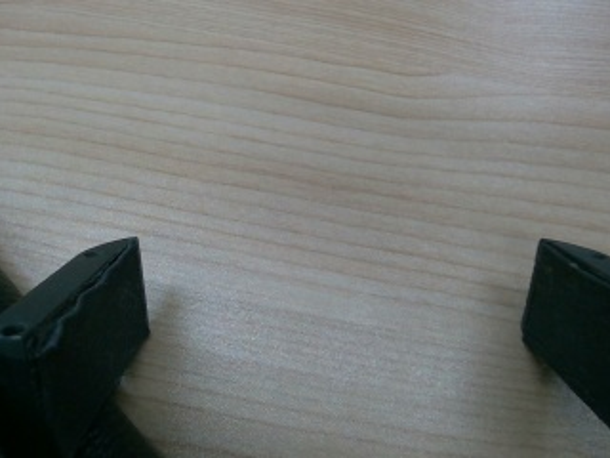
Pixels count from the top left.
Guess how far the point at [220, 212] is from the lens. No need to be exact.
11 cm.
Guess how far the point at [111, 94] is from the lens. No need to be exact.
13 cm.
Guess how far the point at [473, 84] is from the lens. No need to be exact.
13 cm.
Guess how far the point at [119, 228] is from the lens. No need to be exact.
11 cm.
